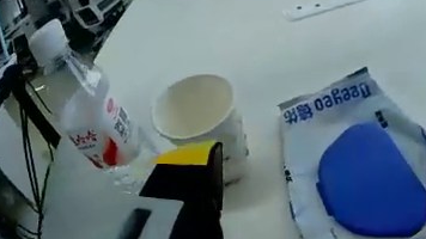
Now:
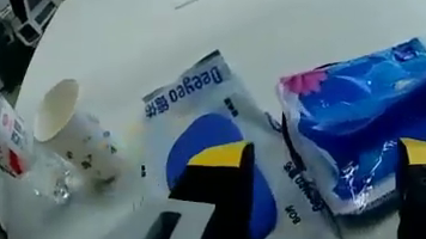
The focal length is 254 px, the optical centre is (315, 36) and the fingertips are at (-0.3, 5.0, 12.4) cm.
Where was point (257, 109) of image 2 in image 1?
[410, 123]
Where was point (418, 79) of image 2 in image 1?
out of view
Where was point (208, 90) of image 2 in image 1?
[356, 102]
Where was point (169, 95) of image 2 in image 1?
[314, 103]
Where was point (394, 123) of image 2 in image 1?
out of view
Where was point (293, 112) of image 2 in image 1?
out of view
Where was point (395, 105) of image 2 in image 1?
out of view
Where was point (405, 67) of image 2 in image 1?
out of view
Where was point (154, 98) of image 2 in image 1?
[295, 105]
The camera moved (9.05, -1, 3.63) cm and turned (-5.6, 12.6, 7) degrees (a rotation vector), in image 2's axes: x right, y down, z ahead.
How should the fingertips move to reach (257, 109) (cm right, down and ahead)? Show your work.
Match in image 1: (410, 123)
Lens distortion: too large to triangulate
Depth ≈ 19.6 cm
Right of the camera ≈ -4.7 cm
Down from the camera ≈ 5.9 cm
Offset = (right, down, depth) − fingertips = (-4.7, 5.9, 19.6) − (-0.3, 5.0, 12.4) = (-4.4, 0.9, 7.2) cm
Between the fingers? no
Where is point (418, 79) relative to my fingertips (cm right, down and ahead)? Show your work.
Match in image 1: out of view, so can't triangulate
Depth ≈ 16.2 cm
Right of the camera ≈ 7.0 cm
Down from the camera ≈ 2.9 cm
Offset = (right, down, depth) − fingertips = (7.0, 2.9, 16.2) − (-0.3, 5.0, 12.4) = (7.3, -2.1, 3.8) cm
Between the fingers? no
